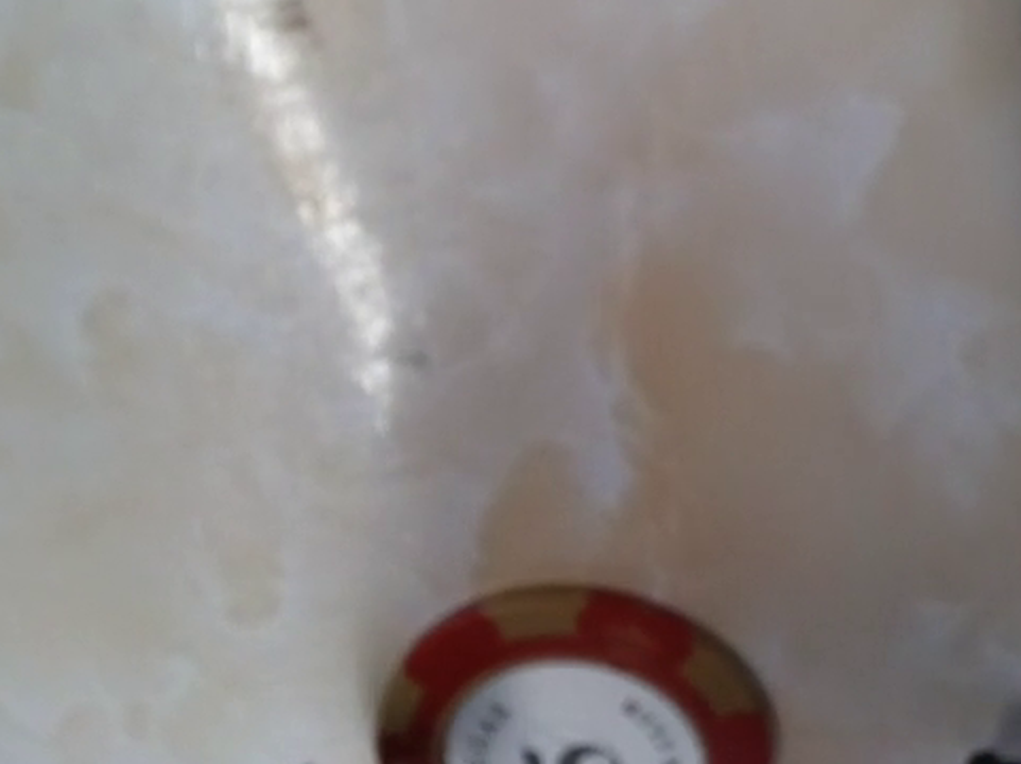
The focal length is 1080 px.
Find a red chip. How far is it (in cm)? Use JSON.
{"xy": [544, 675], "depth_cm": 10.2}
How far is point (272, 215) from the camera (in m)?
0.094
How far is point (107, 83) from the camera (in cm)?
9.2
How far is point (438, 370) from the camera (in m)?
0.096
